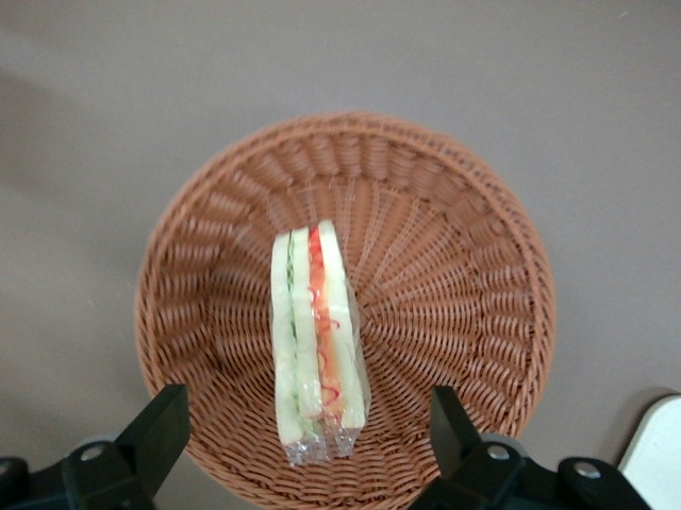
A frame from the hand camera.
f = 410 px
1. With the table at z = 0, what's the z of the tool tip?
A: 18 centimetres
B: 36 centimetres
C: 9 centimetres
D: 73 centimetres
A
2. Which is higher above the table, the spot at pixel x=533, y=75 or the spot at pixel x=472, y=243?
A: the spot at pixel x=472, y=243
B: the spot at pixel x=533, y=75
A
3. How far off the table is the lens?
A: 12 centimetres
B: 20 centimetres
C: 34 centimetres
C
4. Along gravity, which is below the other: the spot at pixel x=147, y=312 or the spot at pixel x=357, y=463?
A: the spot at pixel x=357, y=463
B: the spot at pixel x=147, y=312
A
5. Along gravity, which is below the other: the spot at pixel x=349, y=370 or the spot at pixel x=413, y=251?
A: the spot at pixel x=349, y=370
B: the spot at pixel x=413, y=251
B
